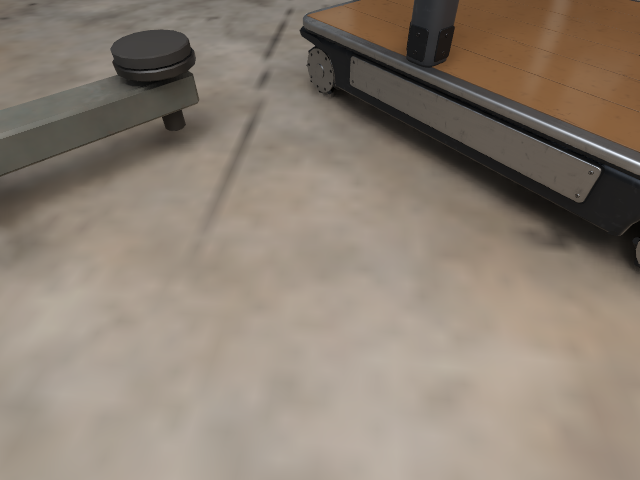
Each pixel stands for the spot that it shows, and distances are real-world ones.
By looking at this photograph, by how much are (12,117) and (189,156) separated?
238 millimetres

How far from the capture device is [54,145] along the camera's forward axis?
1.756ft

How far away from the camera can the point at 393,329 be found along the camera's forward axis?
435 millimetres

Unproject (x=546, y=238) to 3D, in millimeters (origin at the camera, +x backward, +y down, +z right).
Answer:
(-528, -2, 304)

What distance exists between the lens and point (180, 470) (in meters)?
0.342

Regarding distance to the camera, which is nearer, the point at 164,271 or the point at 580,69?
the point at 164,271

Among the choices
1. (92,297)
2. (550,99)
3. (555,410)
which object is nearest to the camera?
(555,410)

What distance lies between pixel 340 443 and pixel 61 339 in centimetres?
32.1

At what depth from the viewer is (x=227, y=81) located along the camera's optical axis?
0.866 meters

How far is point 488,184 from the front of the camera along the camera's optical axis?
0.608 meters

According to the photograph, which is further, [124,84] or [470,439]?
[124,84]

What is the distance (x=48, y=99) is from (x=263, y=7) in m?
0.873

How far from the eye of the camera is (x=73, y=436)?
36.2cm

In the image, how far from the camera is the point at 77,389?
0.393 m

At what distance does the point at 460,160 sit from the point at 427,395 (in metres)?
0.411

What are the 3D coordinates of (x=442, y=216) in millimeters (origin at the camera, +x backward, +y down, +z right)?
(-560, -33, 174)

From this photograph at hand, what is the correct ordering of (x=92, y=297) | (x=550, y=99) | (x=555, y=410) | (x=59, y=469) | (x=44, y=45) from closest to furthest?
1. (x=59, y=469)
2. (x=555, y=410)
3. (x=92, y=297)
4. (x=550, y=99)
5. (x=44, y=45)

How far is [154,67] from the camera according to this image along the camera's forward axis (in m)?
0.554

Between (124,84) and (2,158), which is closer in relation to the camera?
(2,158)

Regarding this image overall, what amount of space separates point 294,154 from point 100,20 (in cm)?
91.8

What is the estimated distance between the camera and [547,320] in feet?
1.446

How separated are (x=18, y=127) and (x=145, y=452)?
0.431 metres

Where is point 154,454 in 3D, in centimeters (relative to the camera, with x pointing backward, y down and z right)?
(-35.1, 19.2, -14.8)
